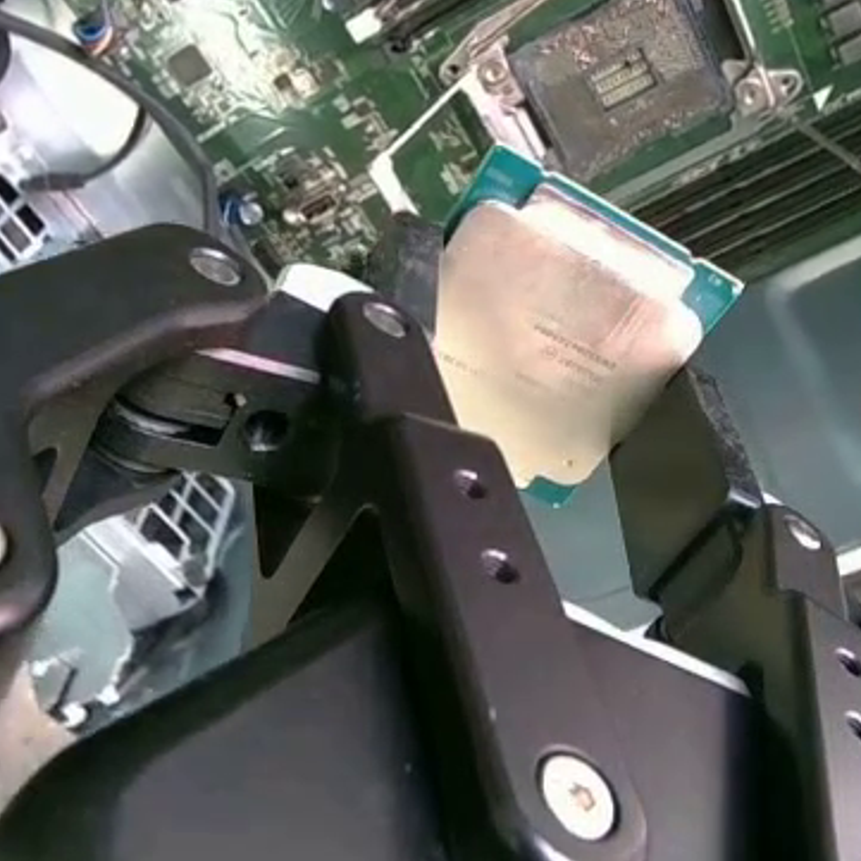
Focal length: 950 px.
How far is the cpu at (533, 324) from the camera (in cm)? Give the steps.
Actual size ≈ 4.0 cm
Edges: (439, 268), (652, 396)
Size in the image = √((652 − 439)² + (396 − 268)²) = 249 px
Distance from the camera = focal length × actual size ÷ size in the image = 950 × 4.0 ÷ 249 = 15.3 cm
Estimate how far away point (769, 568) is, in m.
0.110
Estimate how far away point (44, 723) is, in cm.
6.5
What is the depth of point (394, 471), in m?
0.085
